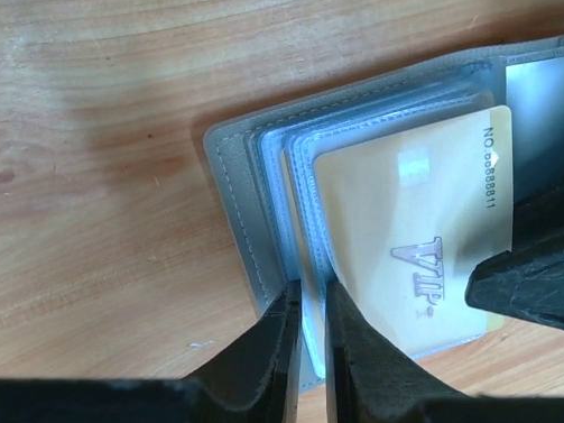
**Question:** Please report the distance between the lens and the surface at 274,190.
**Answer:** 0.132 metres.

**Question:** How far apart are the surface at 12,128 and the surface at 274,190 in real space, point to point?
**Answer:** 0.064 metres.

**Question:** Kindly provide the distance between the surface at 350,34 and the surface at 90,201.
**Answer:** 0.081 metres.

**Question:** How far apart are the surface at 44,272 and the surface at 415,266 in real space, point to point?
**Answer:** 0.105 metres.

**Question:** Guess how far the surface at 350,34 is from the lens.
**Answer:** 0.130 metres.

